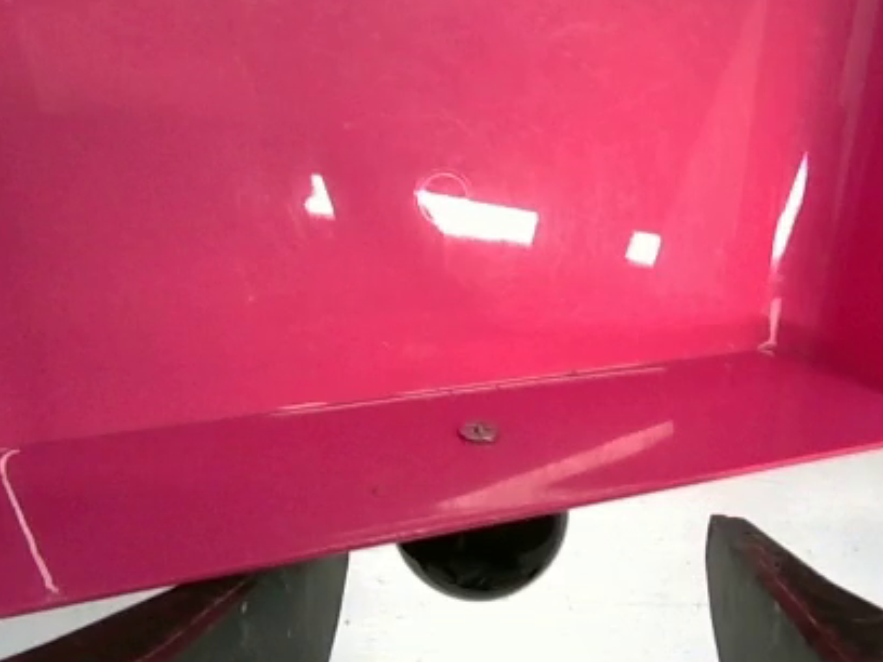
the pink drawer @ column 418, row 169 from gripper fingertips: 6.3 cm
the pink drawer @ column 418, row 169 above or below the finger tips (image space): above
